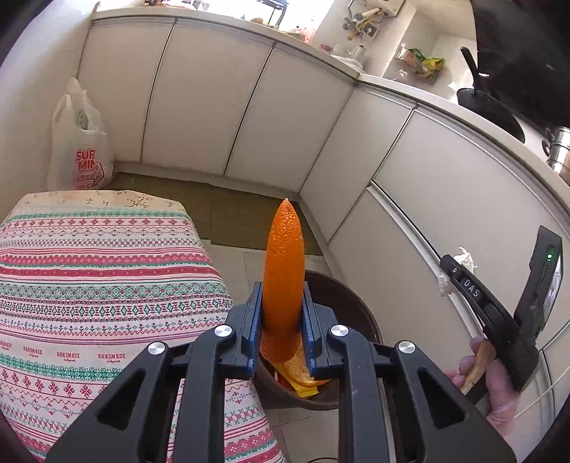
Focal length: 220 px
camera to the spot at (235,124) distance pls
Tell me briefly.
That's 83.1 cm.
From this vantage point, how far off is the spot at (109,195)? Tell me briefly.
It's about 38.3 cm away.
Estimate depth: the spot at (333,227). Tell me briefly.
Estimated at 87.5 cm.
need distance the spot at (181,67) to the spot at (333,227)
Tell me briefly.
They're about 89.7 cm apart.
